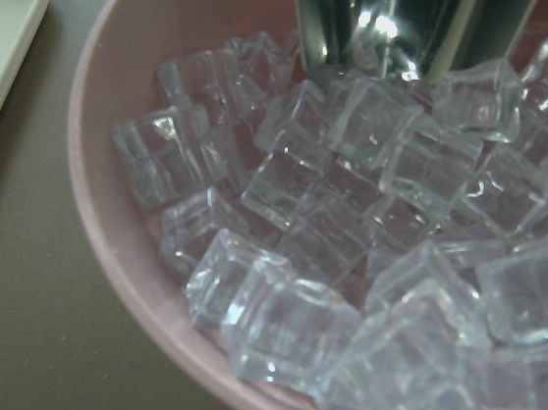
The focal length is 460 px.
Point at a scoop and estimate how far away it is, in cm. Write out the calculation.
Position in the image: (398, 39)
Edge pixels: (301, 43), (515, 43)
Apparent span = 515 − 301 = 214 px
Actual span ≈ 7.5 cm
Depth = focal length × actual span / apparent span = 460 × 7.5 / 214 = 16.1 cm
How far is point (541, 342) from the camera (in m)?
0.098
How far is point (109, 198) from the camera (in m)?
0.121
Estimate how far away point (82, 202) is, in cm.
11.0
